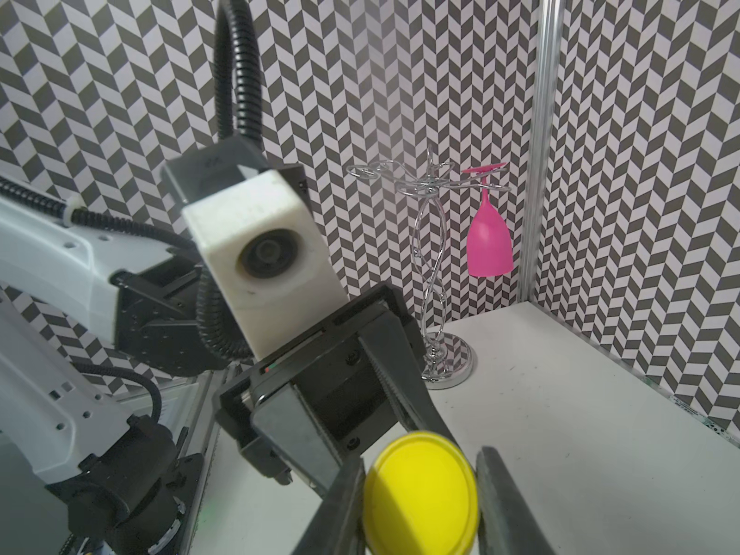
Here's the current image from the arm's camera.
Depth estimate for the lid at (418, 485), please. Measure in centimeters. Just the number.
7.8
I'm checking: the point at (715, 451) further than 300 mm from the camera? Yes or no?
Yes.
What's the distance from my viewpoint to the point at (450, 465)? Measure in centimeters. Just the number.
7.8
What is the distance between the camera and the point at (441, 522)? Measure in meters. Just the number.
0.072
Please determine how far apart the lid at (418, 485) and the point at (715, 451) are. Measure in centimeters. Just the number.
59.4
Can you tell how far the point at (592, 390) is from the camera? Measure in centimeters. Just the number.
50.7
